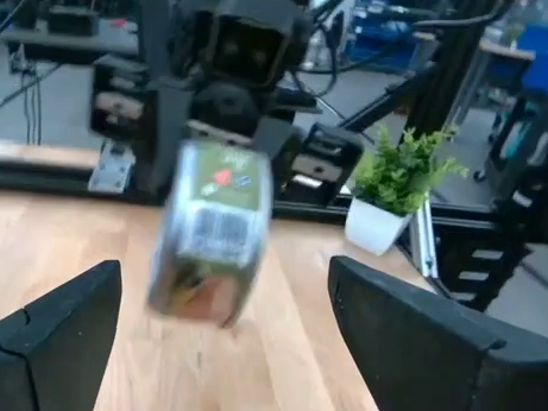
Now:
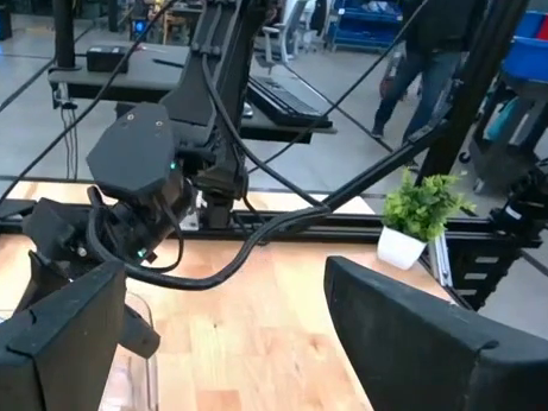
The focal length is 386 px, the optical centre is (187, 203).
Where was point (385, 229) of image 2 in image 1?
[354, 203]
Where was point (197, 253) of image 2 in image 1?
[115, 218]
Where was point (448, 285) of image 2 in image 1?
[432, 276]
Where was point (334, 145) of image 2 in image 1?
hidden
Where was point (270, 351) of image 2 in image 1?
[168, 335]
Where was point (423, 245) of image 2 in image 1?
[401, 221]
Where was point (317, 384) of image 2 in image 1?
[222, 383]
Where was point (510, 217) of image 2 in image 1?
[518, 205]
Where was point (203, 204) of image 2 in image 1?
[133, 162]
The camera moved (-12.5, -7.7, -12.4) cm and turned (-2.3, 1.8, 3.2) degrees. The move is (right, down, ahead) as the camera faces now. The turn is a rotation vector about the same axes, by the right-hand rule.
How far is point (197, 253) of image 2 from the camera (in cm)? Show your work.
Same point in image 1: (115, 218)
Lens distortion: small
Corrected for the turn = (115, 218) rotated by (2.3, -1.8, -3.2) degrees = (103, 207)
Shift in x = 103 - 197 = -94 px
Pixels from centre = 103 - 187 = -84 px
Depth = (focal length × move right - pixels from centre × move ahead) / shift = (386 × (-12.5) - (-84) × (-12.4)) / (-94) = (-4825 - 1041.6) / (-94) = -5866.6 / (-94) = 62.4 cm
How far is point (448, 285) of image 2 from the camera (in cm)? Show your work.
Same point in image 1: (432, 276)
Lens distortion: small
Corrected for the turn = (432, 276) rotated by (2.3, -1.8, -3.2) degrees = (417, 246)
Shift in y = 246 - 285 = -39 px
Pixels from centre = 246 - 203 = 43 px
Depth = (focal length × move down - pixels from centre × move ahead) / shift = (386 × (-7.7) - 43 × (-12.4)) / (-39) = (-2972.2 - (-533.2)) / (-39) = -2439 / (-39) = 62.5 cm
